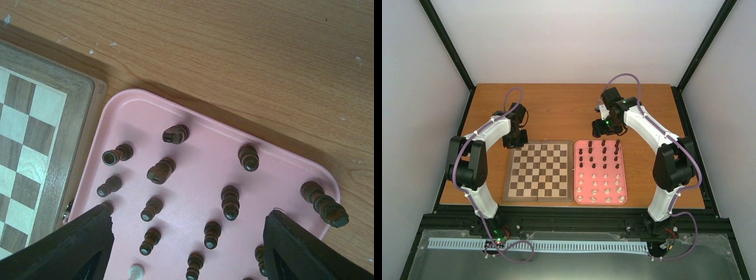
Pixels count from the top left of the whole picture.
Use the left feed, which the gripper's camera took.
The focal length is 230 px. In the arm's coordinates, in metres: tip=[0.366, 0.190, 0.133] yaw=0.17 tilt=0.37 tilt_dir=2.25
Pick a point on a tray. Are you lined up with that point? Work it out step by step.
Tray: pixel (129, 111)
Where the gripper would land: (215, 161)
Gap right in the image ≈ -0.083 m
Gap up in the image ≈ 0.045 m
Image right, in the arm's axes = (cos(yaw), sin(yaw)) = (cos(0.17), sin(0.17)) = (0.986, 0.169)
Image up, in the arm's axes = (-sin(yaw), cos(yaw)) = (-0.169, 0.986)
Move = gap right × image right + gap up × image up = -0.083 × (0.986, 0.169) + 0.045 × (-0.169, 0.986) = (-0.089, 0.030) m
Goal = tip + move = (0.366, 0.190) + (-0.089, 0.030) = (0.277, 0.220) m
Distance to move = √((-0.089)² + 0.030²) = 0.094 m
Lined up (within 0.02 m)? 0.094 ≥ 0.02, so no
